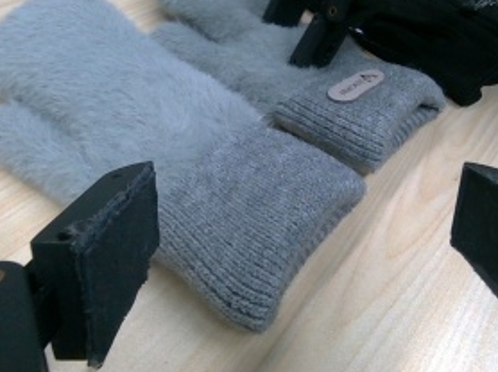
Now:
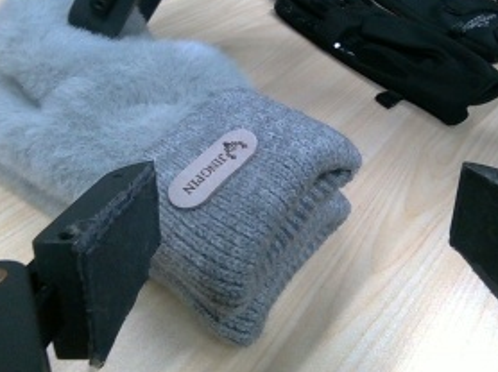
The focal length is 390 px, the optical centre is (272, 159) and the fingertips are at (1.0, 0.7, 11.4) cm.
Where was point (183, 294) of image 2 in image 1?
[193, 278]
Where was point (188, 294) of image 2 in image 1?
[198, 282]
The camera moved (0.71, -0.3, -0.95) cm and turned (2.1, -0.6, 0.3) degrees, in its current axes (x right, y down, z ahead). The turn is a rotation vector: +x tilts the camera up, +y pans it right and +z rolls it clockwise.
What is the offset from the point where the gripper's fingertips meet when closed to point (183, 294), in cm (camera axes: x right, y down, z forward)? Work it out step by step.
Match in image 1: (193, 278)
Lens distortion: small
Corrected for the turn = (193, 278) rotated by (-2.1, 0.6, -0.3) degrees = (197, 294)
Disparity in x = 197 - 183 = 14 px
Pixels from centre = 197 - 272 = -75 px
Depth = (focal length × move right - pixels from centre × move ahead) / disparity = (390 × 0.71 - (-75) × (-0.95)) / 14 = (276.9 - 71.25) / 14 = 205.65 / 14 = 14.7 cm
Right of the camera = (x - centre x) × depth / focal length = (183 - 272) × 14.7 / 390 = -3.4 cm
Down from the camera = (y - centre y) × depth / focal length = (294 - 159) × 14.7 / 390 = 5.1 cm
From the fingertips = (right, down, depth) - fingertips = (-3.4, 5.1, 14.7) - (1.0, 0.7, 11.4) = (-4.4, 4.4, 3.3) cm
Between the fingers? no
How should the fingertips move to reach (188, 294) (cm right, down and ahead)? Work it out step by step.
Match in image 1: (198, 282)
Lens distortion: small
Corrected for the turn = (198, 282) rotated by (-2.1, 0.6, -0.3) degrees = (202, 298)
Disparity in x = 202 - 188 = 14 px
Pixels from centre = 202 - 272 = -70 px
Depth = (focal length × move right - pixels from centre × move ahead) / disparity = (390 × 0.71 - (-70) × (-0.95)) / 14 = (276.9 - 66.5) / 14 = 210.4 / 14 = 15.0 cm
Right of the camera = (x - centre x) × depth / focal length = (188 - 272) × 15.0 / 390 = -3.2 cm
Down from the camera = (y - centre y) × depth / focal length = (294 - 159) × 15.0 / 390 = 5.2 cm
From the fingertips = (right, down, depth) - fingertips = (-3.2, 5.2, 15.0) - (1.0, 0.7, 11.4) = (-4.2, 4.5, 3.6) cm
Between the fingers? no
